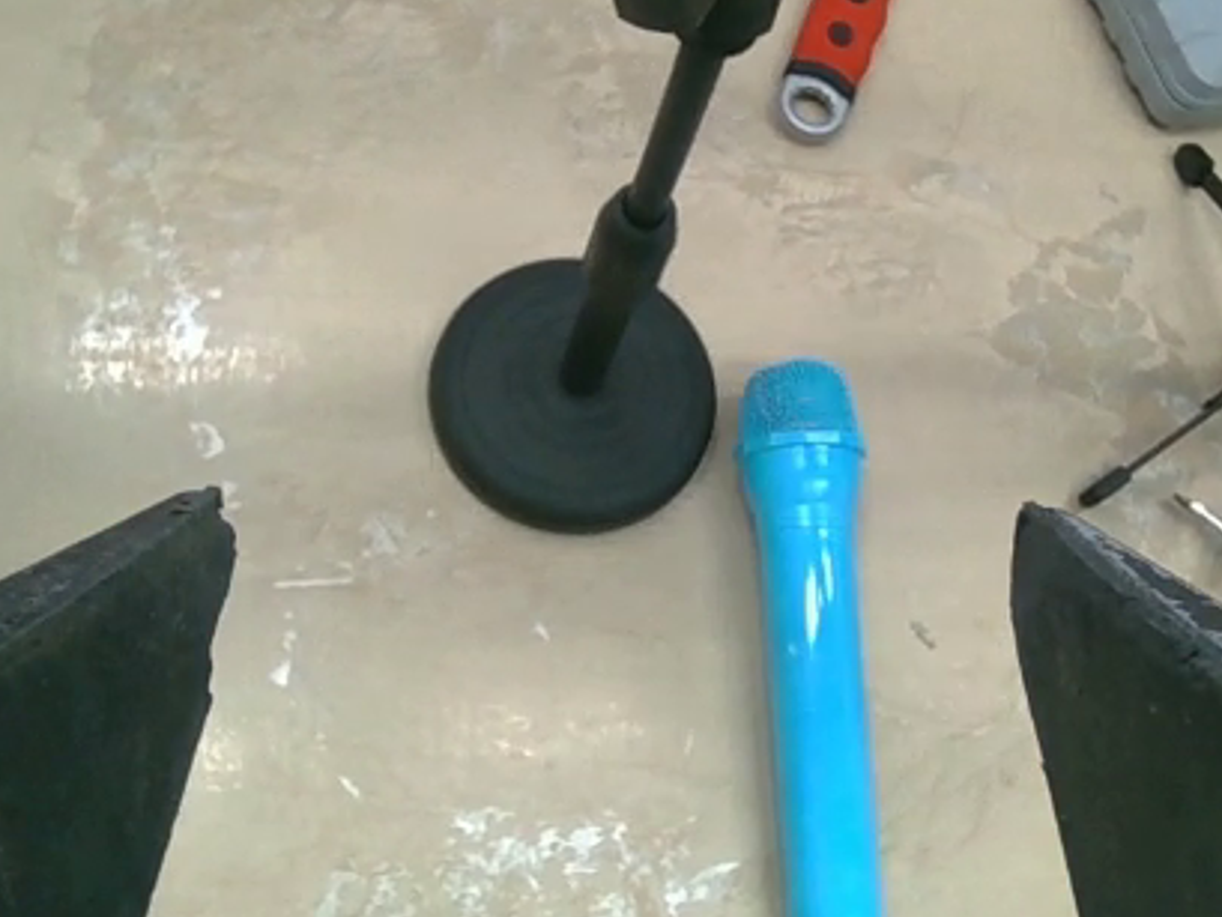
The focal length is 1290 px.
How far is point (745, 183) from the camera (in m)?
0.560
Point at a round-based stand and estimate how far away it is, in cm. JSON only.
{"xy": [581, 464], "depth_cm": 47.3}
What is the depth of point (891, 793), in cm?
46.9
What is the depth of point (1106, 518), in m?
0.537
